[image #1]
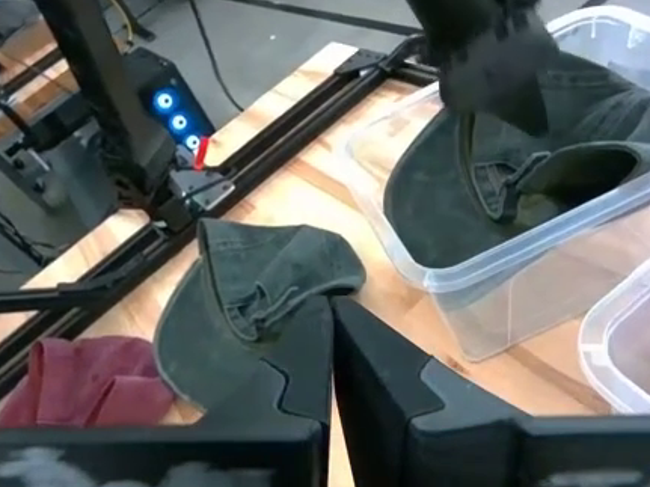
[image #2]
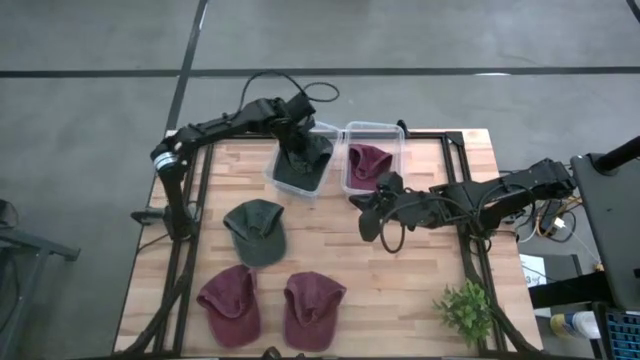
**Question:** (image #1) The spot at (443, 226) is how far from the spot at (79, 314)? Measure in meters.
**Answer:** around 0.462 m

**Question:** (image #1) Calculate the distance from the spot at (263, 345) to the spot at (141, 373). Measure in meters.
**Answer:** around 0.136 m

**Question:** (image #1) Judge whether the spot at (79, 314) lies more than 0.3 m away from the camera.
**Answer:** yes

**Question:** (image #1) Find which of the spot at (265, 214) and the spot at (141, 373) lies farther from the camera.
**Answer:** the spot at (265, 214)

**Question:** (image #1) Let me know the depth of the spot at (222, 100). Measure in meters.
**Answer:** around 2.826 m

